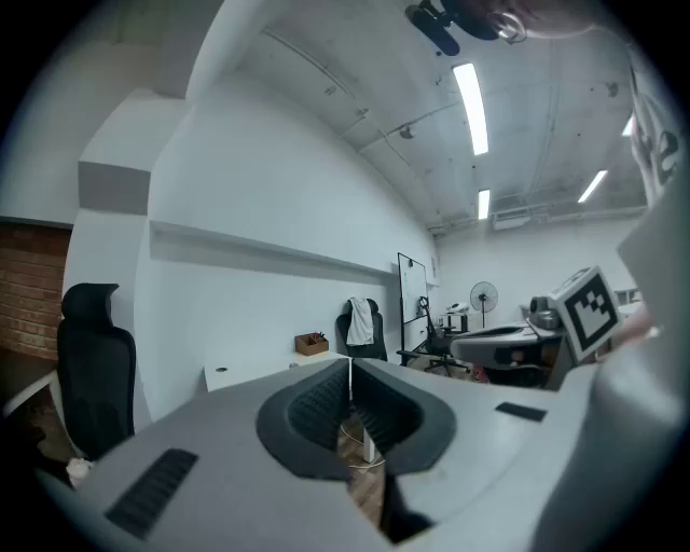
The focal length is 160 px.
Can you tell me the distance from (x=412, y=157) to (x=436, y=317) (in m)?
3.916

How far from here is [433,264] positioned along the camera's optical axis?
431.1 centimetres

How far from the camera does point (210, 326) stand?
0.769 meters

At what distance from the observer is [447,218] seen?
402.8 cm

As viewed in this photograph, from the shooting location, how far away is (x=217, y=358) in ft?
2.481

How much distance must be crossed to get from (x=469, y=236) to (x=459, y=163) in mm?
2859

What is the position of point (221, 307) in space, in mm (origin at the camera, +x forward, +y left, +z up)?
(834, 755, -199)

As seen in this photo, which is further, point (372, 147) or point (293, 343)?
point (372, 147)

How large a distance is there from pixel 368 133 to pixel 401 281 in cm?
198.9

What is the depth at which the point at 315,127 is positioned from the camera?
1.398 metres

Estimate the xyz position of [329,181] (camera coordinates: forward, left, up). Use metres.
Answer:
(1.457, 0.167, 0.915)

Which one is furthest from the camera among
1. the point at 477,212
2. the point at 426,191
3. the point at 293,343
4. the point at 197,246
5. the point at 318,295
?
the point at 477,212

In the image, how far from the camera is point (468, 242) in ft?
13.997

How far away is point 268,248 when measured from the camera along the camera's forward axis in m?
1.059

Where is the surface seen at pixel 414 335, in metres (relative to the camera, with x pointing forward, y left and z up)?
(3.270, -1.482, -1.326)

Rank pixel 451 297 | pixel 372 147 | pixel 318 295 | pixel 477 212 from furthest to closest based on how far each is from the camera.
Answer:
pixel 451 297 → pixel 477 212 → pixel 372 147 → pixel 318 295

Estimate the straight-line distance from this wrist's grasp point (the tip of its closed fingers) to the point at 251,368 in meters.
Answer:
1.016

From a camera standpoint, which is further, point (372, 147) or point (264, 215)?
point (372, 147)

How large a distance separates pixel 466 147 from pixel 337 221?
252.0 centimetres

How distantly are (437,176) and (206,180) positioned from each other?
11.175ft

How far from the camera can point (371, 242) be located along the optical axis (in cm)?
185.9

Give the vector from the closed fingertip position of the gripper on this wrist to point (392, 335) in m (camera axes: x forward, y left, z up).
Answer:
(2.201, -0.691, -0.862)

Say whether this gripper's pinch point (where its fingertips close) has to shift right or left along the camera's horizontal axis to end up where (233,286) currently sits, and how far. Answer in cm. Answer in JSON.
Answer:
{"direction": "left", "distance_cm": 72.2}

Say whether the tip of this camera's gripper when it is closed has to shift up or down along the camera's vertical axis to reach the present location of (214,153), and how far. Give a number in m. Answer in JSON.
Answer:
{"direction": "up", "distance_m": 0.805}

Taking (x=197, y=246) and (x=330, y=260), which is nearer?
(x=197, y=246)

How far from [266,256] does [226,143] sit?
2.746 feet

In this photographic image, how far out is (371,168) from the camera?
7.213ft
